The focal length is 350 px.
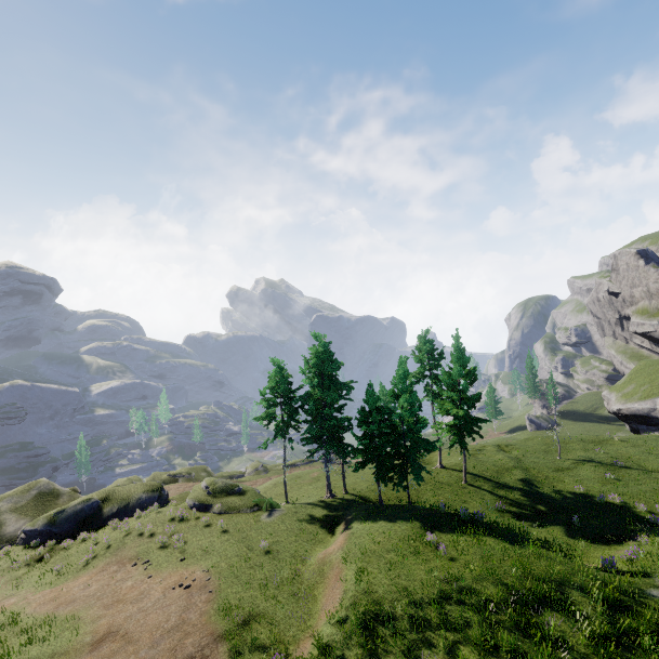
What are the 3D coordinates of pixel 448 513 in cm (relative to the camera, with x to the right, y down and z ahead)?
(753, 1172, 2189)

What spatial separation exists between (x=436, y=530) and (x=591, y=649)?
839 cm

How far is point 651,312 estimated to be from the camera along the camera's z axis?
206 ft

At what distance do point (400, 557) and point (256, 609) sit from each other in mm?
7666

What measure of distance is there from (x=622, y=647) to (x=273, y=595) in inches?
583

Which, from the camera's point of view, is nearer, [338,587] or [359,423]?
[338,587]

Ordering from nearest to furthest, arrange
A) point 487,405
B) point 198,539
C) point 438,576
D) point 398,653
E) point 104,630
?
point 398,653 < point 438,576 < point 104,630 < point 198,539 < point 487,405

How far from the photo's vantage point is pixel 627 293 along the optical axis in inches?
2666

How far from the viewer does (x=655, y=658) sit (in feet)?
39.2

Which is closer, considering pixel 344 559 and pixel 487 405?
pixel 344 559

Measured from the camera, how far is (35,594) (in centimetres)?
2203

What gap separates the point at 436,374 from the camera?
33.9 metres

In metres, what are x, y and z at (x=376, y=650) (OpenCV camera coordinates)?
(1.74, 12.06, 12.91)

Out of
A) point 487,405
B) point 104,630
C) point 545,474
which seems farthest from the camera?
point 487,405

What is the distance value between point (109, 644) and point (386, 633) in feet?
43.3

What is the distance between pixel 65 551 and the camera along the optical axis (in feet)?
90.9

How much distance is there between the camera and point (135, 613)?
17.9 metres

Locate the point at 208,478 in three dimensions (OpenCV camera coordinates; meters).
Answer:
(-10.69, 13.32, 30.49)

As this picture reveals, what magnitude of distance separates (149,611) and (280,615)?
22.9 ft

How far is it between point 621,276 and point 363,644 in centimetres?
8127

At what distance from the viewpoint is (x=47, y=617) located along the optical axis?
62.9 ft

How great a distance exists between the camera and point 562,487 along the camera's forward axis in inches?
1156

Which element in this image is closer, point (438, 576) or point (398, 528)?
point (438, 576)
